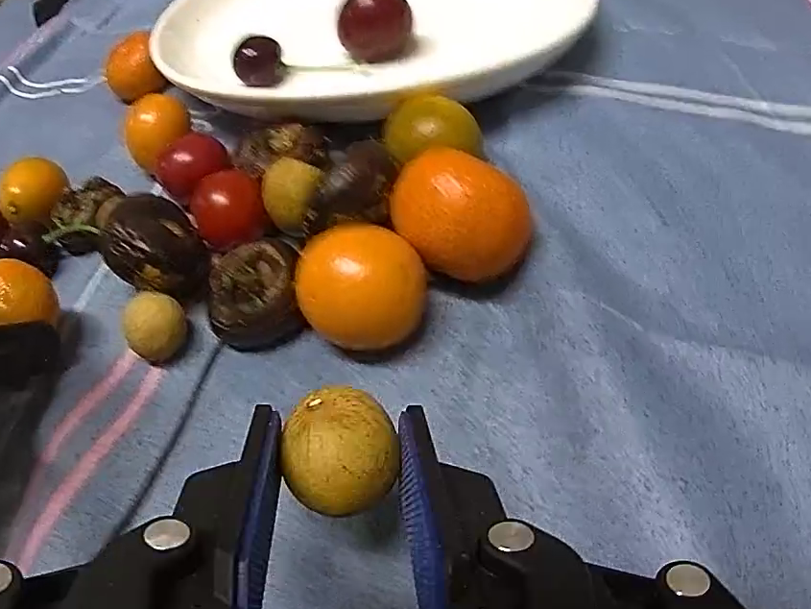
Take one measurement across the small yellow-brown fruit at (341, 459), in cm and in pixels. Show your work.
Real size ~ 2.6 cm
Opposite edges: (341, 386), (341, 517)
Size in pixels = 517 - 386 = 131 px
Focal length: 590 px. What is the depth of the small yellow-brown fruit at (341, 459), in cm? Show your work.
Depth = focal length * real size / size in pixels = 590 * 2.6 / 131 = 11.7 cm
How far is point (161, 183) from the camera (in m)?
0.249
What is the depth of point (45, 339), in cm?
18.4
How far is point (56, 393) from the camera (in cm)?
19.6
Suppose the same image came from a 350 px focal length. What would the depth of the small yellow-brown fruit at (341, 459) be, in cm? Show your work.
Depth = focal length * real size / size in pixels = 350 * 2.6 / 131 = 6.9 cm
